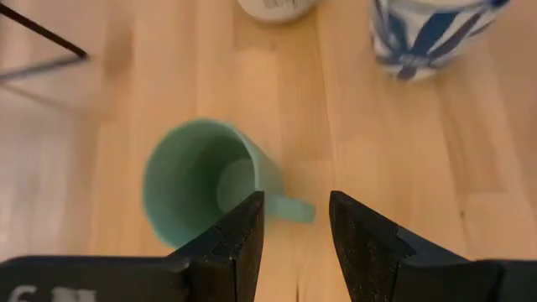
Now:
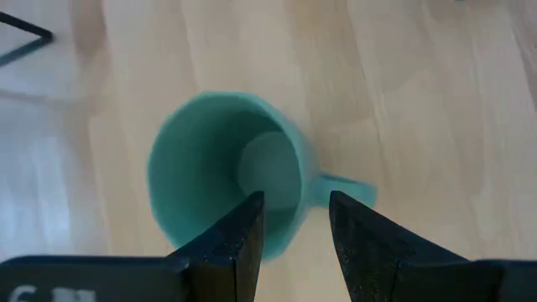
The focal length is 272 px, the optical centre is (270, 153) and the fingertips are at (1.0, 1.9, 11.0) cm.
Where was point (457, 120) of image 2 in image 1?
[394, 170]
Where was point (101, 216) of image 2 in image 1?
[92, 219]
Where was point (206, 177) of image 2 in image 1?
[191, 189]
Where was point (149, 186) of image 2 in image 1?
[144, 192]
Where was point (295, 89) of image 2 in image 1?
[274, 128]
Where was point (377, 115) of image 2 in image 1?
[335, 157]
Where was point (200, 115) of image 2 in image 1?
[193, 136]
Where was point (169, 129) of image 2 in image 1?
[169, 143]
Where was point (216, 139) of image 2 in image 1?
[204, 158]
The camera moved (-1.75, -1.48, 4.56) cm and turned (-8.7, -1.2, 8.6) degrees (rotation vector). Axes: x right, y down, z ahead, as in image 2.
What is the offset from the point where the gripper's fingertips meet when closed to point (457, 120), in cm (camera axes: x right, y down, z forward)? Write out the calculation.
Same point in image 1: (394, 170)
Lens distortion: small
Corrected for the turn = (394, 170) rotated by (8.7, 1.2, -8.6) degrees = (400, 109)
Disparity in x = 400 − 457 = -57 px
Pixels from centre = 400 − 270 = 130 px
Depth = (focal length × move right − pixels from centre × move ahead) / disparity = (272 × (-1.75) − 130 × 4.56) / (-57) = (-476 − 592.8) / (-57) = -1068.8 / (-57) = 18.8 cm
Right of the camera ≈ 13.1 cm
Down from the camera ≈ -2.3 cm
From the fingertips = (right, down, depth) − fingertips = (13.1, -2.3, 18.8) − (1.0, 1.9, 11.0) = (12.1, -4.2, 7.8) cm
Is that point where the fingertips would close? no
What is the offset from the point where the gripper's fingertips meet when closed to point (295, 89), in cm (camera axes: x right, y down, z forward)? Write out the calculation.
Same point in image 1: (274, 128)
Lens distortion: small
Corrected for the turn = (274, 128) rotated by (8.7, 1.2, -8.6) degrees = (273, 85)
Disparity in x = 273 − 295 = -22 px
Pixels from centre = 273 − 270 = 3 px
Depth = (focal length × move right − pixels from centre × move ahead) / disparity = (272 × (-1.75) − 3 × 4.56) / (-22) = (-476 − 13.68) / (-22) = -489.68 / (-22) = 22.3 cm
Right of the camera = (x − centre x) × depth / focal length = (295 − 270) × 22.3 / 272 = 2.0 cm
Down from the camera = (y − centre y) × depth / focal length = (89 − 153) × 22.3 / 272 = -5.2 cm
From the fingertips = (right, down, depth) − fingertips = (2.0, -5.2, 22.3) − (1.0, 1.9, 11.0) = (1.0, -7.1, 11.3) cm
Is that point where the fingertips would close? no
